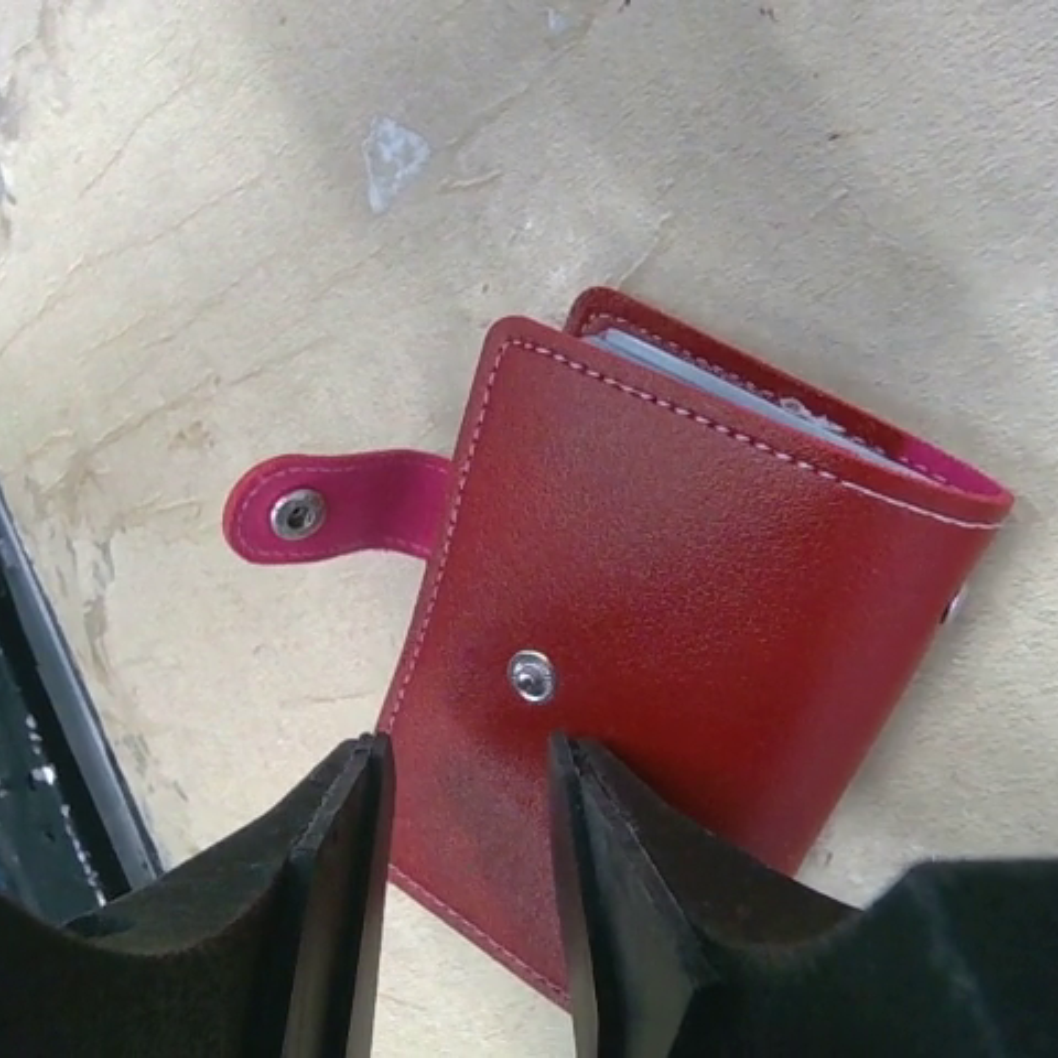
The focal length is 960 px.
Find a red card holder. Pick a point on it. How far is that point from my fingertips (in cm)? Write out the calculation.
Where the fingertips would meet: at (472, 712), depth ≈ 14.8 cm
Red card holder: at (697, 556), depth ≈ 13.4 cm
Forward = object depth − fingertip depth = 13.4 − 14.8 = -1.4 cm
Right of the fingertips ≈ 3.2 cm
Down from the fingertips ≈ -2.4 cm
Straight-line distance = √(forward² + right² + down²) = √((-1.4)² + 3.2² + (-2.4)²) = 4.2 cm
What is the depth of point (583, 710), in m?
0.148
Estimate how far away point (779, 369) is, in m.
0.147
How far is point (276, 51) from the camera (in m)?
0.202
